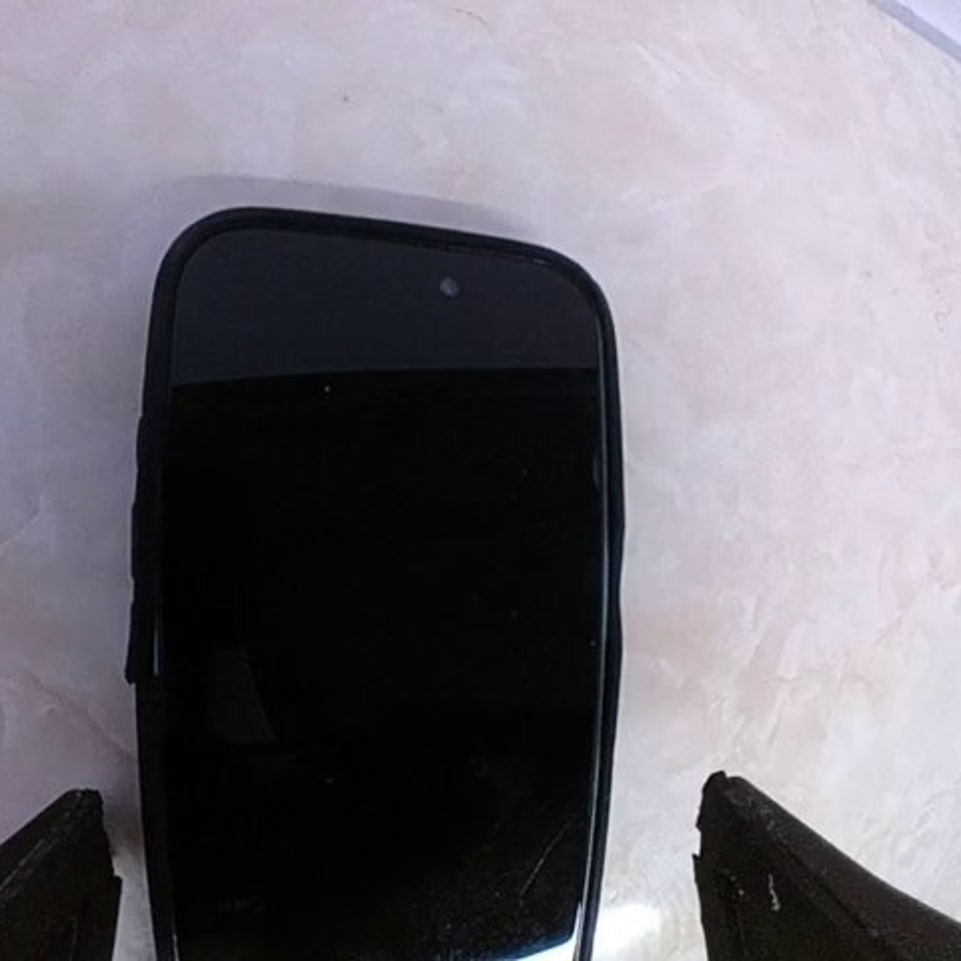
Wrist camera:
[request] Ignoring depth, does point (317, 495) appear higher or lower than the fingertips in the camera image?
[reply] Higher.
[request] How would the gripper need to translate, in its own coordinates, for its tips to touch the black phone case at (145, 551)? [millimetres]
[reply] Left 36 millimeters; up 36 millimeters; forward 19 millimeters.
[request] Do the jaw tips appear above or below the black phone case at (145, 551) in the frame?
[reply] Below.
